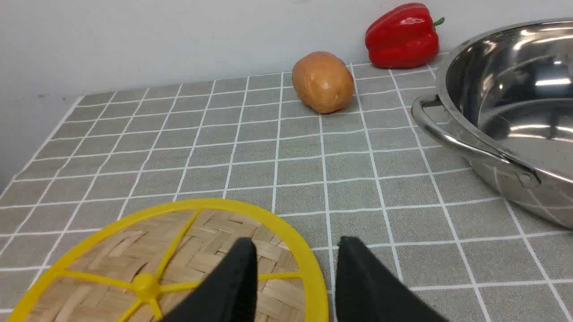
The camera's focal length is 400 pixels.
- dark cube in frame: nope
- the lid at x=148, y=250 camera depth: 30.4 centimeters
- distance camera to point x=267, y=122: 44.2 centimeters
